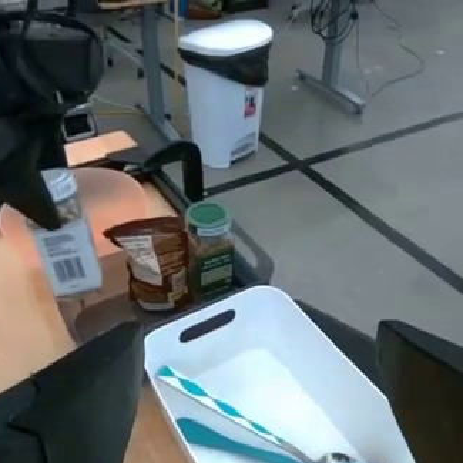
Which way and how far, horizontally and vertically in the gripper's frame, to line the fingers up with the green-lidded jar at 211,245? left: 14 mm and down: 91 mm
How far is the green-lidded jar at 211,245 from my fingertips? 346 mm
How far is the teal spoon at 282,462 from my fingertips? 293 mm
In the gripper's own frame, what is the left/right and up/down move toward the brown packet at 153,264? left: 71 mm and down: 107 mm
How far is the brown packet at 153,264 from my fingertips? 350 mm
